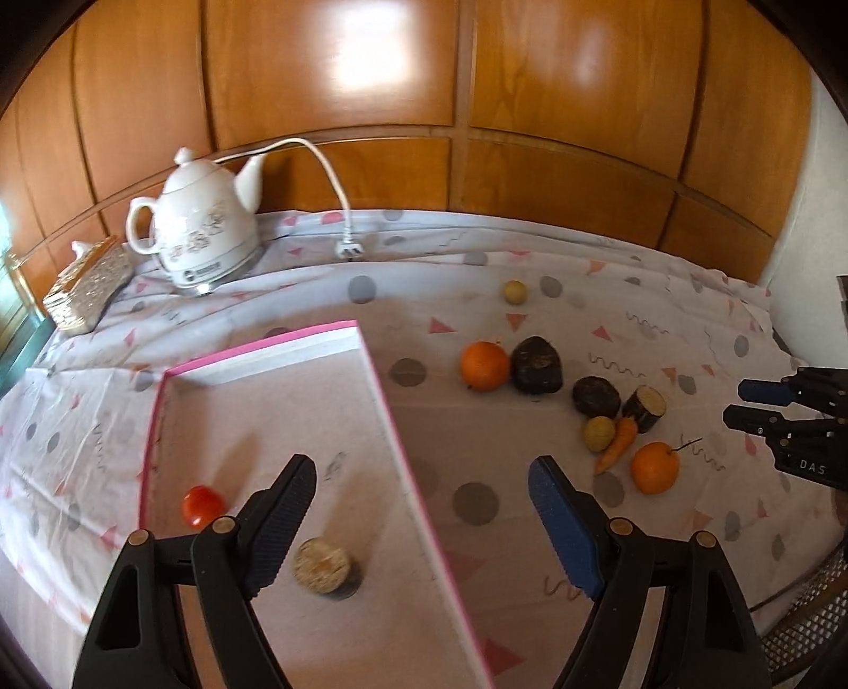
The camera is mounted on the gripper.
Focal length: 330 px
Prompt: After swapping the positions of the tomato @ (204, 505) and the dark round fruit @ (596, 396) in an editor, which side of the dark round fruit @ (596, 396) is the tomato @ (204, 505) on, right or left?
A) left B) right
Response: B

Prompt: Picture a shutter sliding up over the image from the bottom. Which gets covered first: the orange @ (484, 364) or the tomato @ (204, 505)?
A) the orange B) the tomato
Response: B

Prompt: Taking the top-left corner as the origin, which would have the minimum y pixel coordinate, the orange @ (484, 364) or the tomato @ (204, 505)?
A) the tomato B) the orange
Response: B

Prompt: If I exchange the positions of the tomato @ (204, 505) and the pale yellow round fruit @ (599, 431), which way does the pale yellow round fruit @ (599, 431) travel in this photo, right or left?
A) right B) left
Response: B

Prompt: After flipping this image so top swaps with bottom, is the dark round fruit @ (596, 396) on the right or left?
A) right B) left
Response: A

